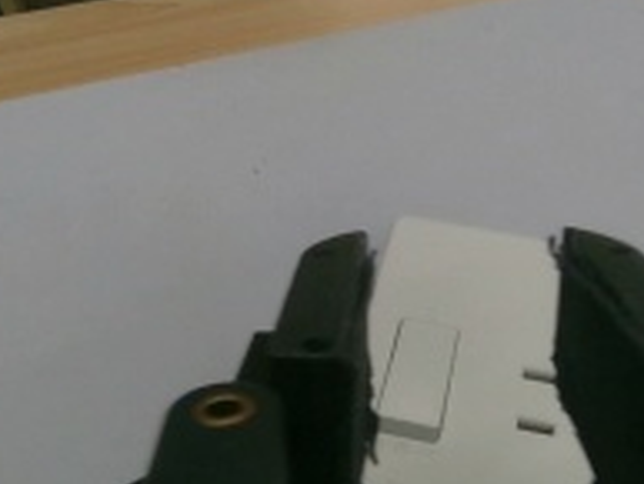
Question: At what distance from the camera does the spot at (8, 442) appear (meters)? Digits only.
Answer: 0.179

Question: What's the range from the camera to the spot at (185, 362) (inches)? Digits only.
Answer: 7.6

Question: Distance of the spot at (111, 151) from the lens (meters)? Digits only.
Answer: 0.248

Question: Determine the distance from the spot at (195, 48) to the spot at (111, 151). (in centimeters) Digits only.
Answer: 9.3

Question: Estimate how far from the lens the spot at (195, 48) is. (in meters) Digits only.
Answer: 0.322

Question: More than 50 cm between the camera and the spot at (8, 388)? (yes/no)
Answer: no

